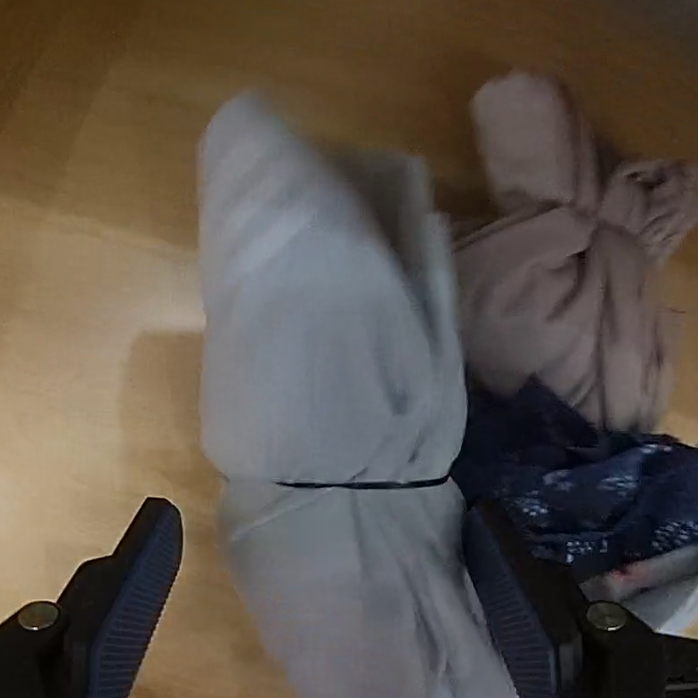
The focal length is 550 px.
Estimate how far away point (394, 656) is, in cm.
9.8
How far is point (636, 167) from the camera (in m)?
0.130
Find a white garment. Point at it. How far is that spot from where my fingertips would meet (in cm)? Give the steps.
Where the fingertips would meet: at (322, 498), depth ≈ 13.1 cm
White garment: at (331, 373), depth ≈ 10.9 cm
Ahead = object depth - fingertip depth = 10.9 - 13.1 = -2.2 cm
Right of the fingertips ≈ 0.2 cm
Down from the fingertips ≈ -3.1 cm
Distance = sqrt(ahead^2 + right^2 + down^2) = sqrt((-2.2)^2 + 0.2^2 + (-3.1)^2) = 3.8 cm
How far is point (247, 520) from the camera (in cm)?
11.4
